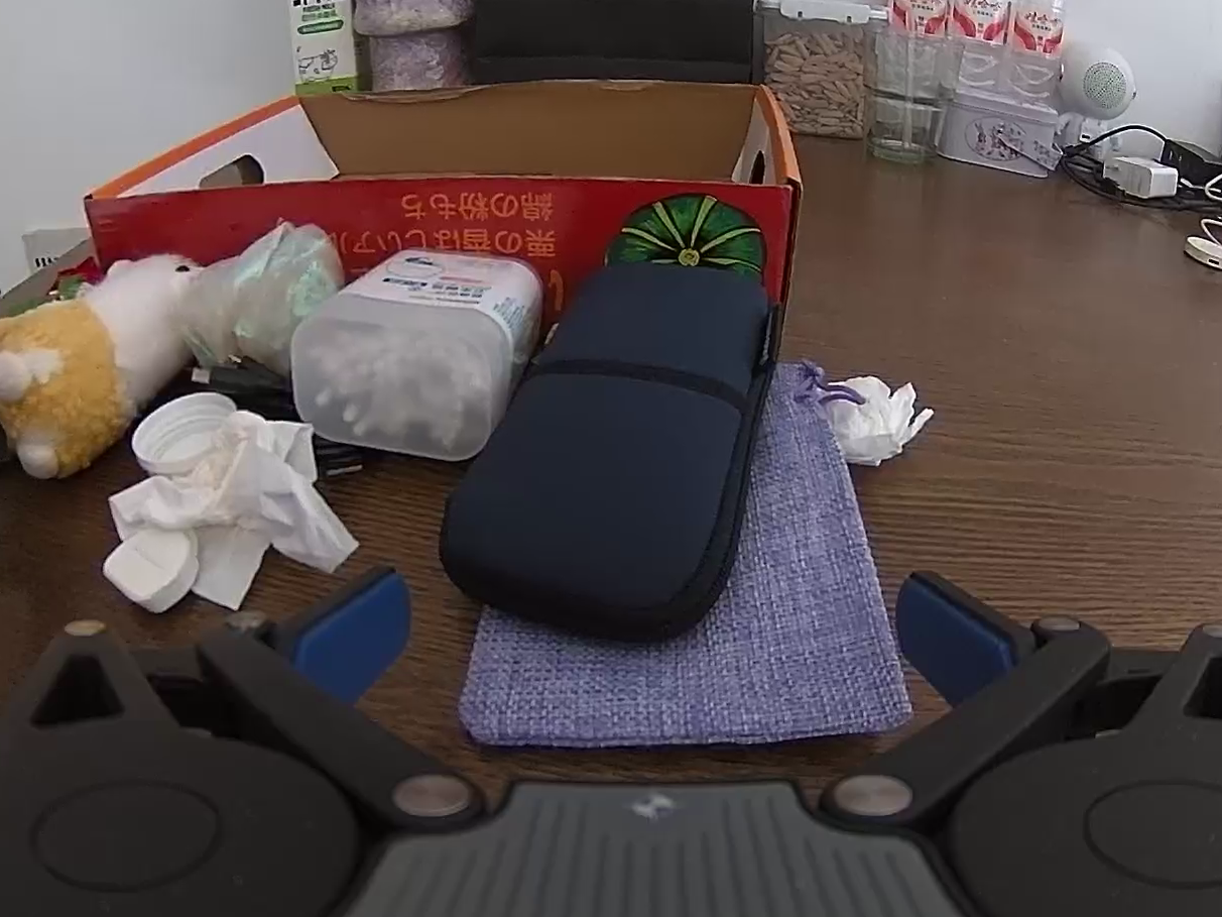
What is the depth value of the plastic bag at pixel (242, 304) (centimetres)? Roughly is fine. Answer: Roughly 23 cm.
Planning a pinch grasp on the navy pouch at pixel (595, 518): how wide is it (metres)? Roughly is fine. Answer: Best guess: 0.07 m.
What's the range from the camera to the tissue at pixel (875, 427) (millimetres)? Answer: About 223 mm from the camera.
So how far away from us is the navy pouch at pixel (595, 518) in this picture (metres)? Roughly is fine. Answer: Looks like 0.17 m.
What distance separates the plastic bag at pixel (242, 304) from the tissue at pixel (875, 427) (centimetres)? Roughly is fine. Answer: Around 22 cm.
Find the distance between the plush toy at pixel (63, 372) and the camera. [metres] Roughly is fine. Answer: Somewhere near 0.19 m.
